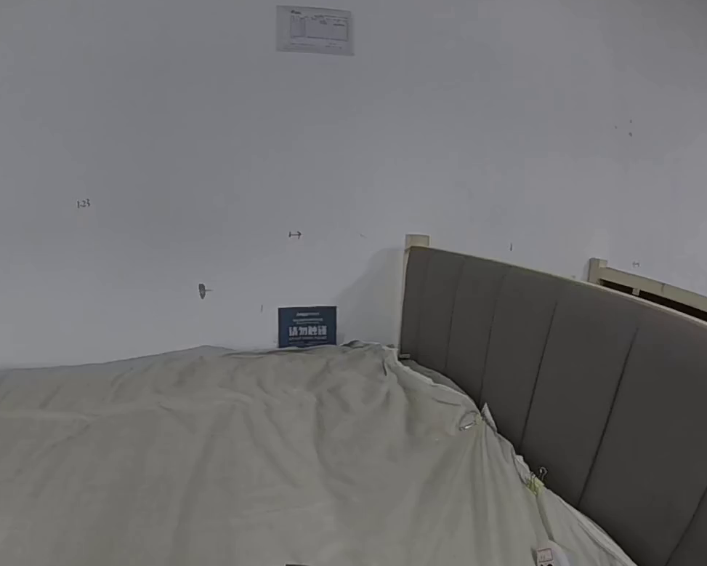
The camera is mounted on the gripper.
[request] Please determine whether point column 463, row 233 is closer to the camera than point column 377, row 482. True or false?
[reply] false
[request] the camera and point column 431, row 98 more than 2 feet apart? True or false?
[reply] true
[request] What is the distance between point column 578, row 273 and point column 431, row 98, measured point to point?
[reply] 2.8 feet
